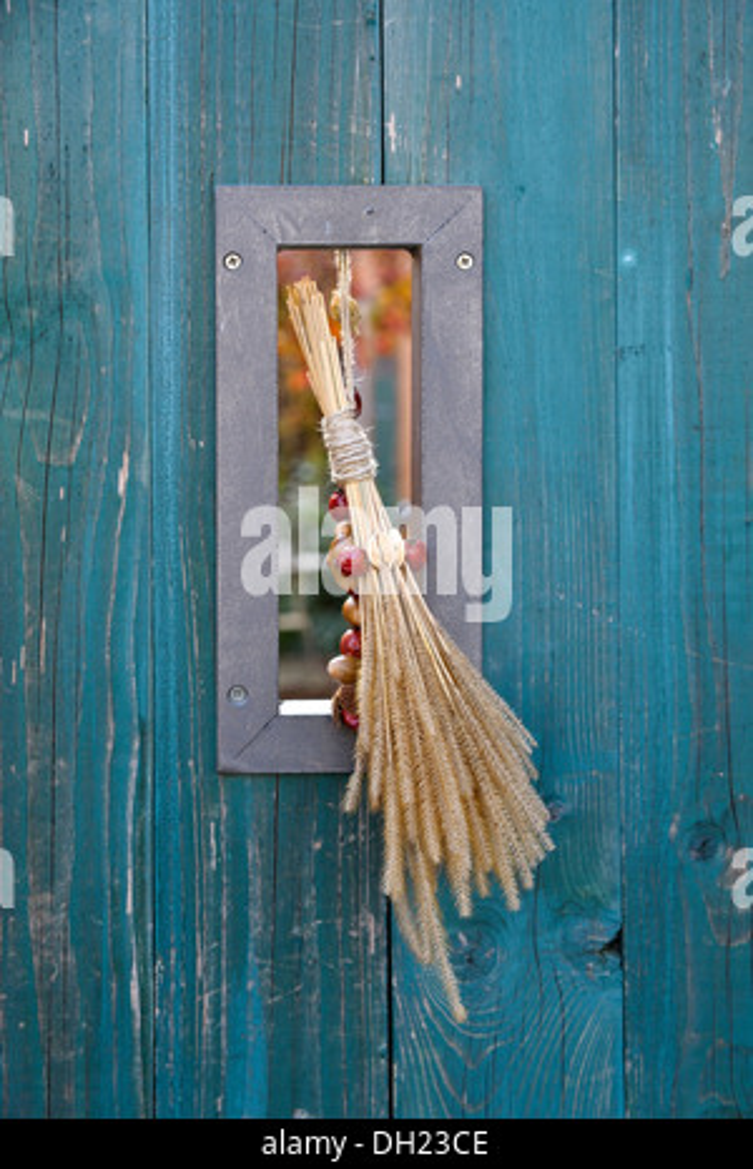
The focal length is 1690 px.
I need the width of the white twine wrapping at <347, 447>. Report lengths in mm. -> 26 mm
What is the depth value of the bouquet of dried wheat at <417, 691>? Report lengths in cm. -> 96.0 cm
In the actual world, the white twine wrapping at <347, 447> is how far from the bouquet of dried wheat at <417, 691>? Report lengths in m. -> 0.150 m
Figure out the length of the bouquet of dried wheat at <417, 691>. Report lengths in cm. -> 42.5 cm
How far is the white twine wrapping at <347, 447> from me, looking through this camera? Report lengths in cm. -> 99.1 cm
